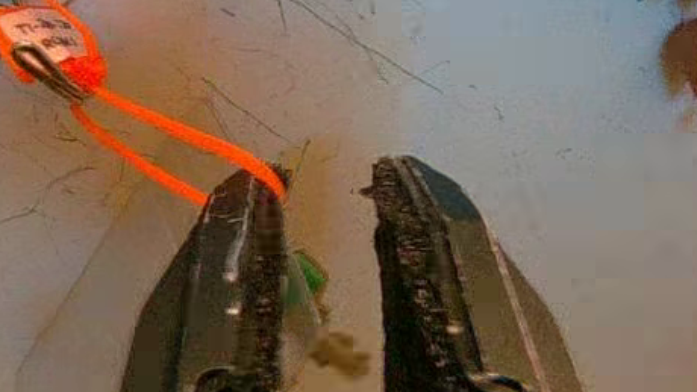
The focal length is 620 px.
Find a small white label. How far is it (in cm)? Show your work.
Pixel: (41, 26)
Edge pixels: (7, 14), (85, 50)
Size in pixels = √((85 − 7)² + (50 − 14)²) = 86 px
Real size ≈ 1.4 cm
Depth = focal length × real size ÷ size in pixels = 620 × 1.4 ÷ 86 = 10.1 cm
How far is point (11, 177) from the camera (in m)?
0.13
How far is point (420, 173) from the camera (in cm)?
9.7
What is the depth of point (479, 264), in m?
0.08
